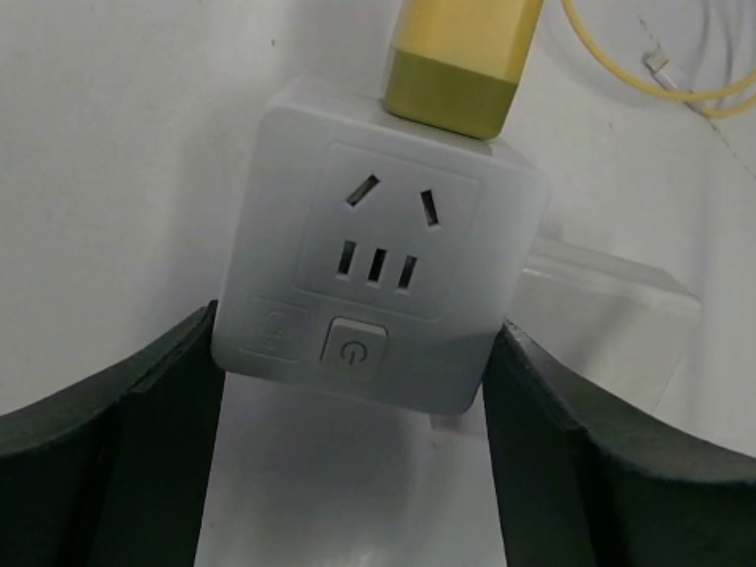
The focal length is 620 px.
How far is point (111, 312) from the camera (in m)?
0.175
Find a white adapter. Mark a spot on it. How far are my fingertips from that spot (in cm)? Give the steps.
Where the fingertips would meet: pixel (358, 327), depth ≈ 14.9 cm
White adapter: pixel (388, 229), depth ≈ 12.1 cm
Forward = object depth - fingertip depth = 12.1 - 14.9 = -2.8 cm
Right of the fingertips ≈ 0.7 cm
Down from the fingertips ≈ -2.2 cm
Distance = √(forward² + right² + down²) = √((-2.8)² + 0.7² + (-2.2)²) = 3.6 cm
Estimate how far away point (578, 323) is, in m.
0.155
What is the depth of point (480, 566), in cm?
18.7
